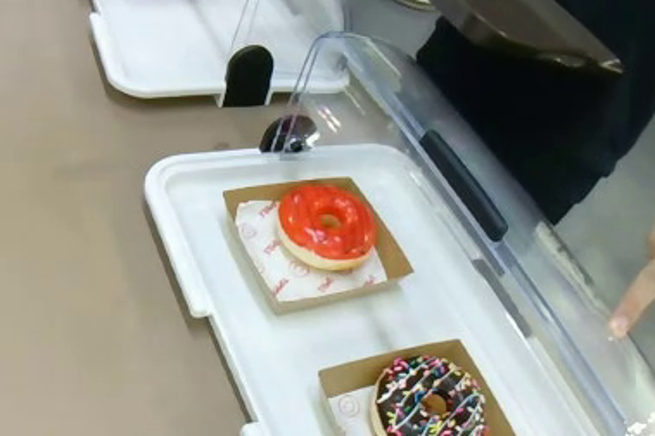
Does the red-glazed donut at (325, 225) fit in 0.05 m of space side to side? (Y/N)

N

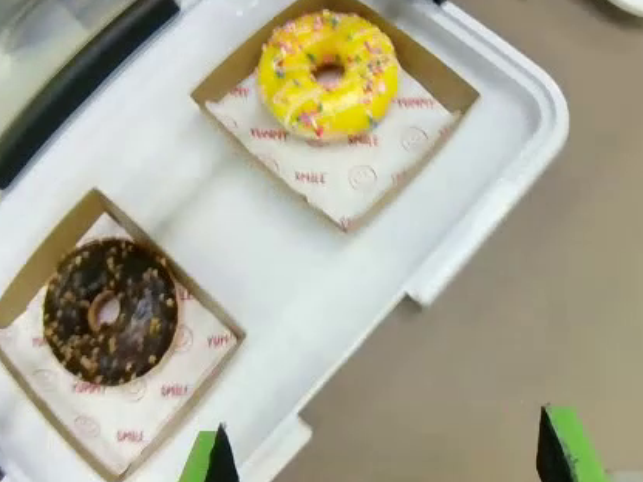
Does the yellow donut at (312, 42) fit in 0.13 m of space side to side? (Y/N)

Y

